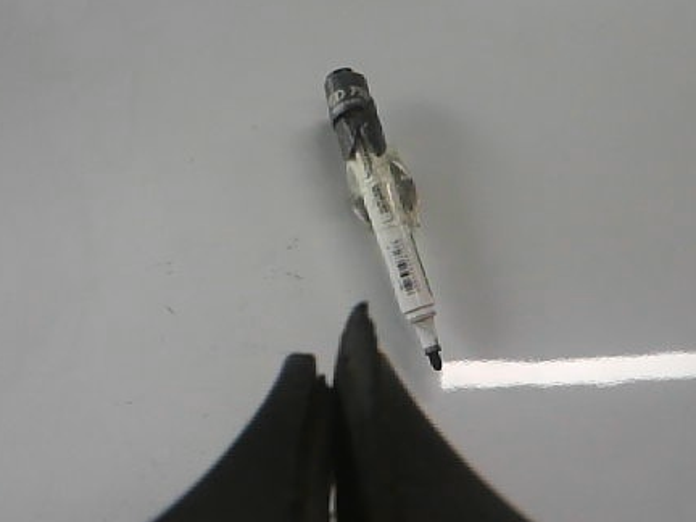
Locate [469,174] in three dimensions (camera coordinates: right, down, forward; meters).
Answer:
(0.056, -0.040, 0.364)

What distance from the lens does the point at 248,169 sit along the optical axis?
0.370 meters

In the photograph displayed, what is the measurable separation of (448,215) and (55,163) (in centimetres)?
18.8

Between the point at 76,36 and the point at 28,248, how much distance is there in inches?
4.28

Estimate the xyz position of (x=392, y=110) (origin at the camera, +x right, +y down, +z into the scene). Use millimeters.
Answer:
(21, -72, 372)

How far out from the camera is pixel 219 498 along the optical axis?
0.264 ft

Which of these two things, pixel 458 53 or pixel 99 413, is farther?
pixel 458 53

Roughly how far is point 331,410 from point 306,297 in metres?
0.238

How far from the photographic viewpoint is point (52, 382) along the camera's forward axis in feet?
1.164

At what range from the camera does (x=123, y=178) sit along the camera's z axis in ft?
1.221

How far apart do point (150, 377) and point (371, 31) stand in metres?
0.193

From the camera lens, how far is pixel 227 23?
386 millimetres

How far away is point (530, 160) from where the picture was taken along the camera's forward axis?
364 mm

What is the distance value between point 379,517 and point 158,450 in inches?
11.17

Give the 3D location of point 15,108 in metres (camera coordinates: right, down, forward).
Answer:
(-0.162, -0.074, 0.382)

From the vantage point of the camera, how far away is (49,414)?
35.2 cm

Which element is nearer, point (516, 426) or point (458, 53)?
point (516, 426)

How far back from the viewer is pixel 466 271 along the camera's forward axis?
0.355m

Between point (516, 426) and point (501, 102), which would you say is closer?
point (516, 426)

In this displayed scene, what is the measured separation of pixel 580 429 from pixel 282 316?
0.136 m

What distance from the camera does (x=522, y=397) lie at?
13.47 inches
